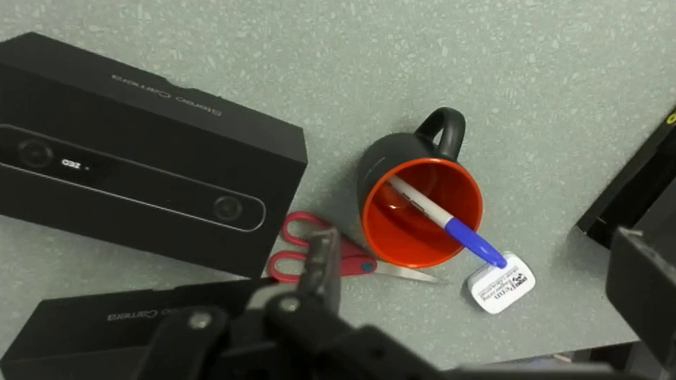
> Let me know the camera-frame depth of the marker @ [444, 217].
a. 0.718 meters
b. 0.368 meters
b
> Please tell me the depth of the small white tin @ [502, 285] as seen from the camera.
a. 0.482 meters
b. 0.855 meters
a
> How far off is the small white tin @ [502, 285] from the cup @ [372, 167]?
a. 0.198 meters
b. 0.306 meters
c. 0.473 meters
a
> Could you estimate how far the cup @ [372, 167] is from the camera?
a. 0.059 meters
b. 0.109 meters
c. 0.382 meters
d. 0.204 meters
c
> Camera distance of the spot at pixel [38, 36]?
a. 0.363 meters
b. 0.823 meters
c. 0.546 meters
a
